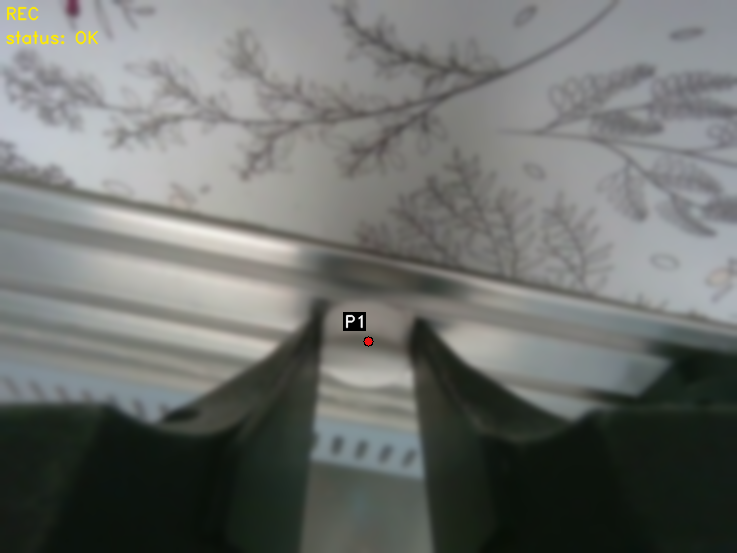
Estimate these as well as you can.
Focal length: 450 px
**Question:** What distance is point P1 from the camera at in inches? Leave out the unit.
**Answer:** 5.5

